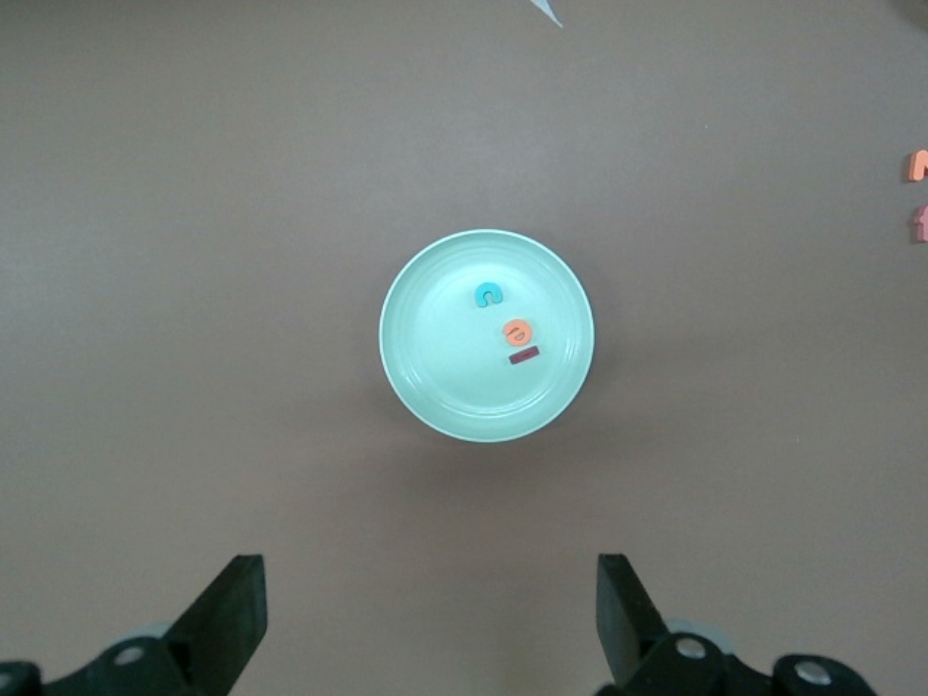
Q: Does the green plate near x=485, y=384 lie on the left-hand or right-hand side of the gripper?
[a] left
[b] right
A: b
